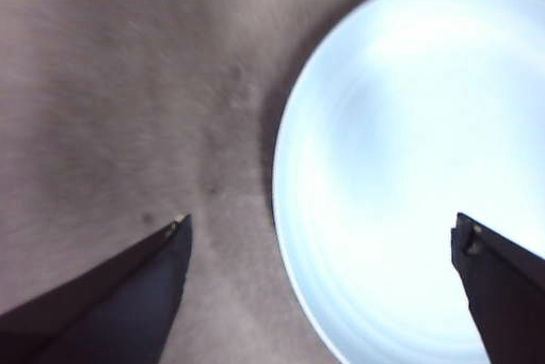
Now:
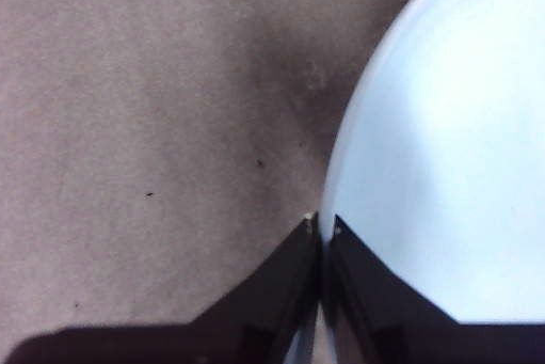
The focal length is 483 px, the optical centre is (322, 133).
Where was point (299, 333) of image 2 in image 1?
on the gripper
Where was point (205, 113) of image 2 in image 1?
[68, 126]
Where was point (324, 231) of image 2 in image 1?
on the gripper
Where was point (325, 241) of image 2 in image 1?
on the gripper
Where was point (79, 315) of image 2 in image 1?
out of view
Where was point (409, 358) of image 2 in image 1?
on the gripper
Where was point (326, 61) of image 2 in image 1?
[262, 67]
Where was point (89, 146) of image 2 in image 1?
out of view
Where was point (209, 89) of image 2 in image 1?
[78, 88]
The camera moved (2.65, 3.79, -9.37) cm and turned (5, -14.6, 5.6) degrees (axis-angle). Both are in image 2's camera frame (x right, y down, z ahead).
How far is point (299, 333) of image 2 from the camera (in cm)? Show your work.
Match in image 1: it moves with the camera, so can't triangulate
Depth by eye: about 9.4 cm
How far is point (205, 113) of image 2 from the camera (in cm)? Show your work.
Match in image 1: (68, 126)
Lens distortion: small
With the camera's turn undone = (68, 126) rotated by (-5, 14.6, -5.6) degrees = (211, 184)
Disparity in y = 184 - 113 = 71 px
Pixels from centre = 184 - 133 = 51 px
Depth = (focal length * move down - pixels from centre * move ahead) / disparity = (483 * 3.79 - 51 * (-9.37)) / 71 = (1830.57 - (-477.87)) / 71 = 2308.44 / 71 = 32.5 cm
